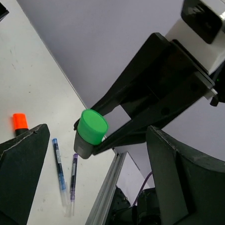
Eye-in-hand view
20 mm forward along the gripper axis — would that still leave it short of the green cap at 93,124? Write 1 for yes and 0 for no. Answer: 0
